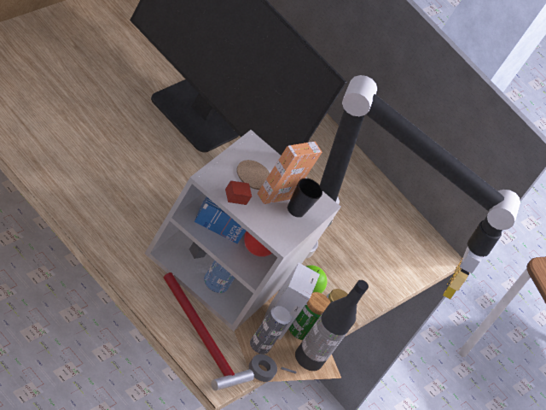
Tell me the distance from the viewpoint to the box near <289, 172>. In m, please. -> In camera coordinates, the box near <289, 172> has a depth of 4.55 m.
What depth would a depth sensor at the camera report for the hammer near <207, 340>? In m, please. -> The distance between the lens and the hammer near <207, 340> is 4.64 m.
the camera and the jar near <309, 315> less than 2.9 m apart? Return a boolean. -> false
Find the real distance, not the image one, between the box near <289, 172> and the jar near <309, 315>. In m, please. -> From the box near <289, 172> to the jar near <309, 315> it is 0.39 m.
Estimate how far from the lens the surface at <202, 330> is. In m, please. -> The camera is separated from the surface at <202, 330> by 4.65 m.
What's the distance from my viewpoint to the surface at <0, 216>? In m, please. -> The estimated depth of the surface at <0, 216> from the camera is 5.66 m.
